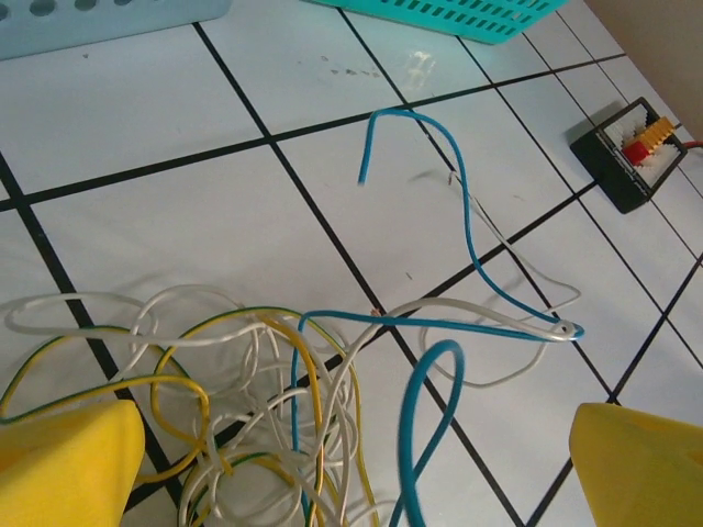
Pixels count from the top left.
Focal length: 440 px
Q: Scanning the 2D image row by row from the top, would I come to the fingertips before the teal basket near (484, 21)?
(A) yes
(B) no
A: B
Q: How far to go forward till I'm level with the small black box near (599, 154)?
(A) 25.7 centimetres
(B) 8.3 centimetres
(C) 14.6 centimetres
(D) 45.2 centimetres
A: A
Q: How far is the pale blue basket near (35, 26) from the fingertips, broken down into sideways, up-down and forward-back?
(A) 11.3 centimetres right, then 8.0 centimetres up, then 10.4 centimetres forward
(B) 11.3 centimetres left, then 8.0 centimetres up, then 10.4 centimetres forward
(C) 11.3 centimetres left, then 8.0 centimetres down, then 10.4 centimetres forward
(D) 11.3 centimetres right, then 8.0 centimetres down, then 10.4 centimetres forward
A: B
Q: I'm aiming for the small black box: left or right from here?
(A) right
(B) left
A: A
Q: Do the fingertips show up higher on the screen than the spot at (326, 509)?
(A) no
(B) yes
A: B
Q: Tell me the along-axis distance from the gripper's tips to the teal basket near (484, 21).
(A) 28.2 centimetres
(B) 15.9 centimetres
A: A
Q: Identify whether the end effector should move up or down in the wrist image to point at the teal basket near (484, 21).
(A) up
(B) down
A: A
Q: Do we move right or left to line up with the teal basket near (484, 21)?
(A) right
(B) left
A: A
